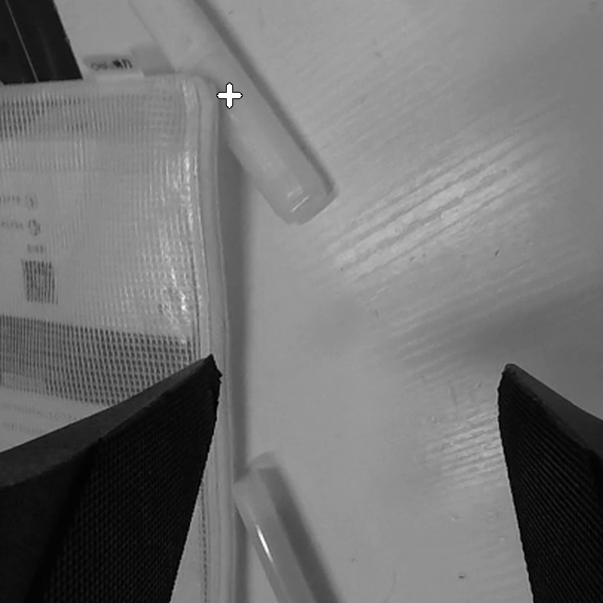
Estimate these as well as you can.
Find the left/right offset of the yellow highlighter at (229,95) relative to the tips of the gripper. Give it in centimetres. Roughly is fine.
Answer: It comes to 5 centimeters to the left.
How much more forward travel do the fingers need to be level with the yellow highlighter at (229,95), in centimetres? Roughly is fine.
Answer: 13 centimeters more.
